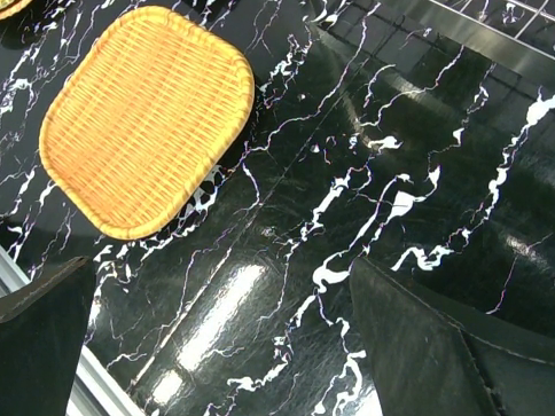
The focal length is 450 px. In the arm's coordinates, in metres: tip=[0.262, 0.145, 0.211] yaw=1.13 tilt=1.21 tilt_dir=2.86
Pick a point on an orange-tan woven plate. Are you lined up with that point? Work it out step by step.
Orange-tan woven plate: at (151, 107)
Going straight down, the gripper lands at: (335, 311)
Gap right in the image ≈ -0.155 m
Gap up in the image ≈ 0.195 m
Image right, in the arm's axes = (cos(yaw), sin(yaw)) = (cos(1.13), sin(1.13)) = (0.427, 0.904)
Image up, in the arm's axes = (-sin(yaw), cos(yaw)) = (-0.904, 0.427)
Move = gap right × image right + gap up × image up = -0.155 × (0.427, 0.904) + 0.195 × (-0.904, 0.427) = (-0.242, -0.057) m
Goal = tip + move = (0.262, 0.145) + (-0.242, -0.057) = (0.020, 0.088) m
Distance to move = √((-0.242)² + (-0.057)²) = 0.249 m
Lined up (within 0.02 m)? 0.249 ≥ 0.02, so no
